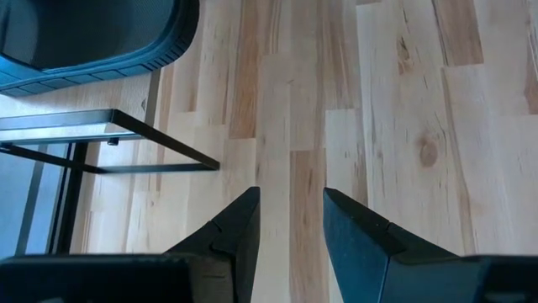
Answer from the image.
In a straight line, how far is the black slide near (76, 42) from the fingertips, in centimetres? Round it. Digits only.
23
